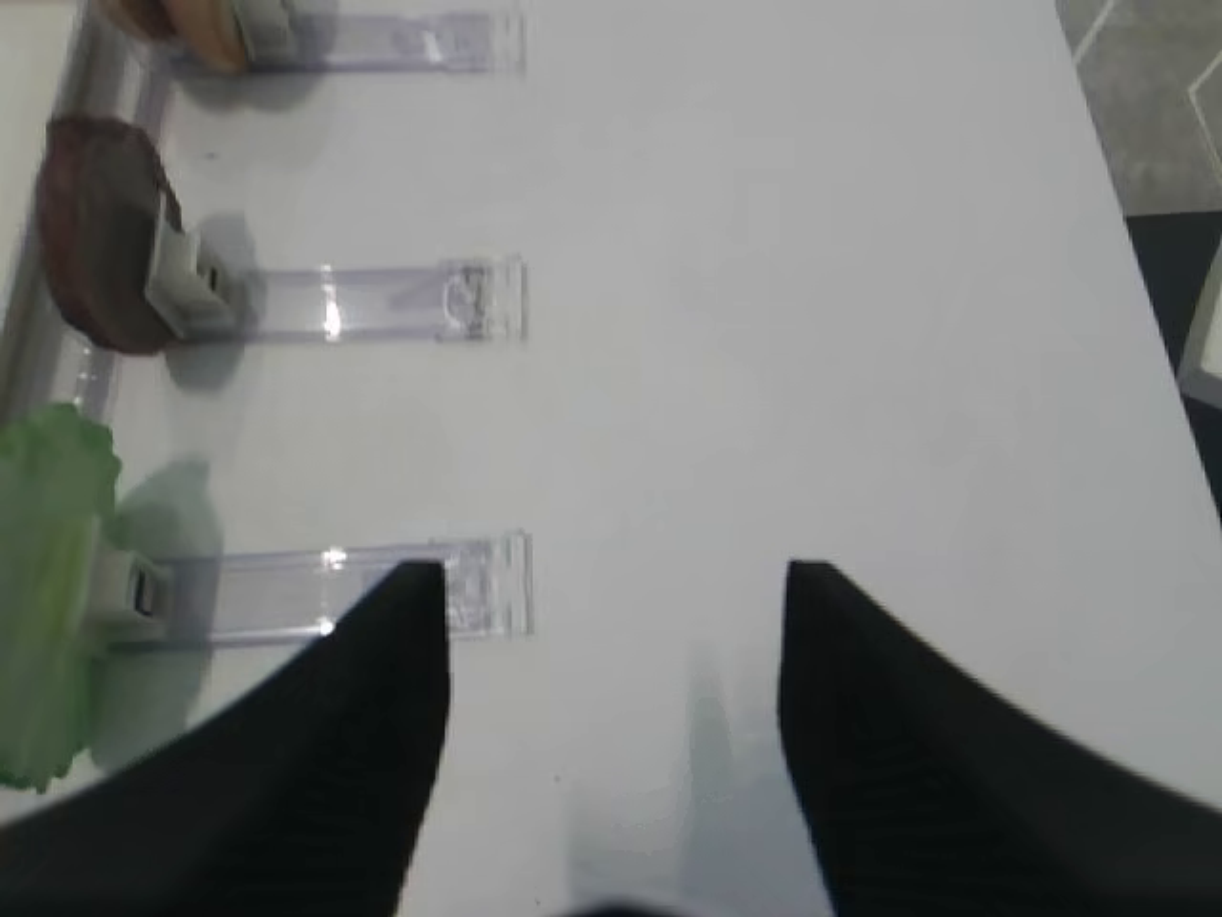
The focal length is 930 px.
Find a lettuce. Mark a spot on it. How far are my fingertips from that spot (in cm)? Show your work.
Where the fingertips would meet: at (613, 620), depth: about 12.2 cm
Lettuce: at (42, 575), depth: about 28.3 cm
Ahead = object depth - fingertip depth = 28.3 - 12.2 = 16.1 cm
Right of the fingertips: about -17.2 cm
Down from the fingertips: about 1.9 cm
Total distance = sqrt(ahead^2 + right^2 + down^2) = sqrt(16.1^2 + (-17.2)^2 + 1.9^2) = 23.6 cm
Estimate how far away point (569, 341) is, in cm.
39.3
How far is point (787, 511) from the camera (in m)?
0.365
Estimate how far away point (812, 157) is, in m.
0.438
